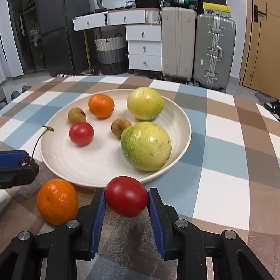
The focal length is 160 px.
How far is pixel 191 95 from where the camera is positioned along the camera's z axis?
0.355 meters

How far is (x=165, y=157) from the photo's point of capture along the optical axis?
16.8 cm

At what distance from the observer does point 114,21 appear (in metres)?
1.418

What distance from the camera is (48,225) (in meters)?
0.139

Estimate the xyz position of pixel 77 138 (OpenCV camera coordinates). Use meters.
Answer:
(-0.083, -0.004, 0.209)

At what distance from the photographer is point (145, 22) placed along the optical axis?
1.351 meters

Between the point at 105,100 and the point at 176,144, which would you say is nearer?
the point at 176,144

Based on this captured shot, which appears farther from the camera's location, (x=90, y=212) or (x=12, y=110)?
(x=12, y=110)

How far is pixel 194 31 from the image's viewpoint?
1237 mm

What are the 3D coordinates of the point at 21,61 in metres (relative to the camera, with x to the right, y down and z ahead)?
(-2.203, -1.581, 2.273)

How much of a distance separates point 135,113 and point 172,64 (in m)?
1.553

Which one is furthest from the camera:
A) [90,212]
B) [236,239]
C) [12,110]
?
[12,110]

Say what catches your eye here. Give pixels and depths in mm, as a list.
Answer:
- tomato (126, 196): 104 mm

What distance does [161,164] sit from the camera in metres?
0.170

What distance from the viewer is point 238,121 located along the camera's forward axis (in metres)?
0.282

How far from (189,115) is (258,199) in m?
0.189

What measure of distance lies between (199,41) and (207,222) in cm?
160.8

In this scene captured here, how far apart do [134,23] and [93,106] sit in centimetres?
163.4
